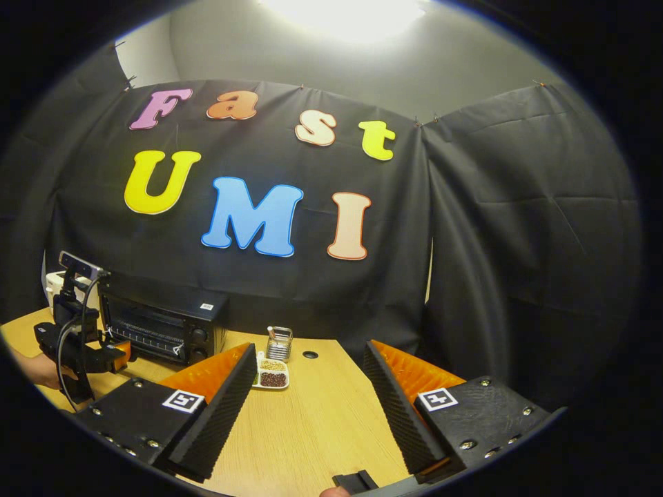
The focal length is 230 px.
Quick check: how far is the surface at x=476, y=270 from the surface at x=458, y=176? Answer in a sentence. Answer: I'd say 53.2 centimeters.
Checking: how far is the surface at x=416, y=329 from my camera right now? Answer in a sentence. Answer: Its depth is about 98.5 centimeters.
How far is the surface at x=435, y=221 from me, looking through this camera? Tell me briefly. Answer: Roughly 101.5 centimeters.
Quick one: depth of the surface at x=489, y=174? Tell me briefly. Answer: 78.9 centimeters or so.
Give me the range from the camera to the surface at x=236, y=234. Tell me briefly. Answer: 71.5 centimeters or so.
